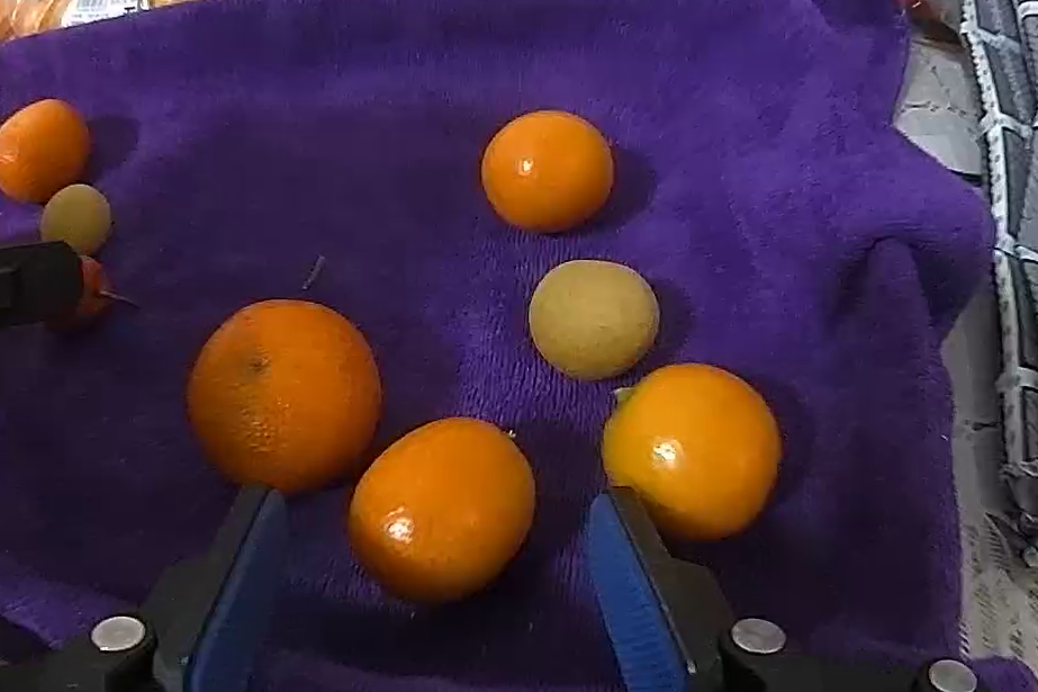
(1) Which way does the small orange fruit @ (442,510) have to go in the picture to reach the yellowish-green fruit @ (594,318)? Up or down?
Solution: up
(2) Do you think the yellowish-green fruit @ (594,318) is narrow enough for the gripper fingers if they open to 1 cm? (Y/N)
Solution: N
(3) At a 6 cm opening, is the small orange fruit @ (442,510) too wide for the gripper fingers? (Y/N)
Solution: N
